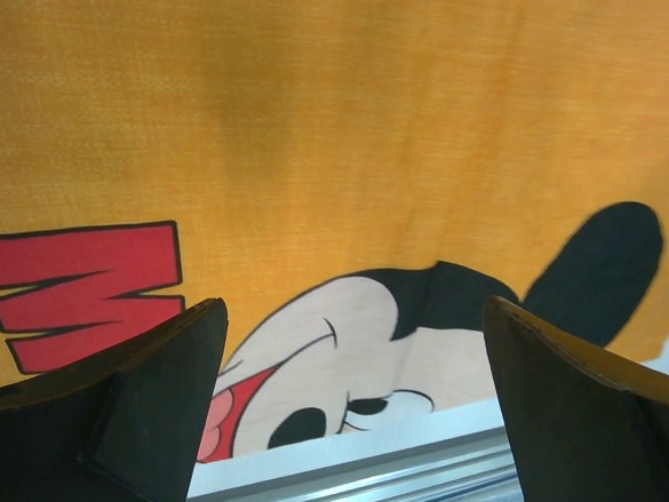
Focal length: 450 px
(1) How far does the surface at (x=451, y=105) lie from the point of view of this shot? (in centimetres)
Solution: 20.3
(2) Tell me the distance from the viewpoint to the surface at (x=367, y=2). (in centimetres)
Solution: 16.9
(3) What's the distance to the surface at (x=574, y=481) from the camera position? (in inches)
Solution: 3.4
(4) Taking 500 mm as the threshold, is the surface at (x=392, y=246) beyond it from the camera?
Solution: No
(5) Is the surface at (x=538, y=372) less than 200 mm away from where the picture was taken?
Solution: Yes
